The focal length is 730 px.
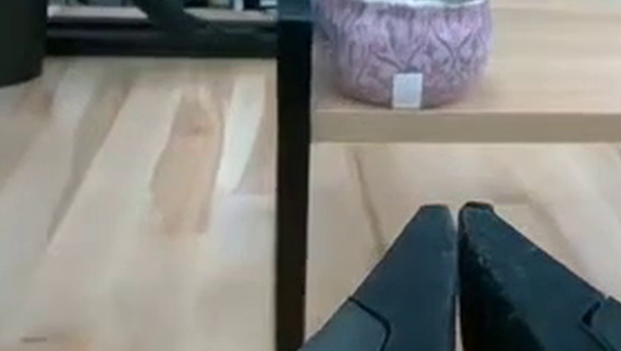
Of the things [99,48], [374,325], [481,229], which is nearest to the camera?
[374,325]

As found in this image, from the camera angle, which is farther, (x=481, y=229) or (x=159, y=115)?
(x=159, y=115)

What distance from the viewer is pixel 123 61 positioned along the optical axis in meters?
0.72

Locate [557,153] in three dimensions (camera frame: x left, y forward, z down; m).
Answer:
(-0.192, 0.549, -0.017)

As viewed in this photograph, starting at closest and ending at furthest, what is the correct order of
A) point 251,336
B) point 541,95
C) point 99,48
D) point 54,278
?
point 541,95 < point 251,336 < point 54,278 < point 99,48

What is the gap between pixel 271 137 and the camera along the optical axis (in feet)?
1.88

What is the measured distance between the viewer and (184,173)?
0.52m

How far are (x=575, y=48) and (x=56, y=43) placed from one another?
0.56 m

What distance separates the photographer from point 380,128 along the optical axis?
0.786 feet

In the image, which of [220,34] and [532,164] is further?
[220,34]

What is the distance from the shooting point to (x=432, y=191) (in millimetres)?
497

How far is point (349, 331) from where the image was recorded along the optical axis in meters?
0.07

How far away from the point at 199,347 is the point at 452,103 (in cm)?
18.5

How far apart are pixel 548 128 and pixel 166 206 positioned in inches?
11.48

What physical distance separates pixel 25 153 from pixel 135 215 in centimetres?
12.6

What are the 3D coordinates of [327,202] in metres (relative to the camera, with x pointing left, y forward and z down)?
(-0.012, 0.484, 0.017)

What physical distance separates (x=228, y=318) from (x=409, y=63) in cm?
19.9

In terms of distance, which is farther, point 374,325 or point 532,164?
point 532,164

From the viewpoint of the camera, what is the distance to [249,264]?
419 millimetres

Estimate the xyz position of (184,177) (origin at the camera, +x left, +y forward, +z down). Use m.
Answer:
(0.084, 0.511, 0.001)

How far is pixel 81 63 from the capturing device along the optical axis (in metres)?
0.71

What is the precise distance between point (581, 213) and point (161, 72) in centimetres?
41.0

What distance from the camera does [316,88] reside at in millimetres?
247
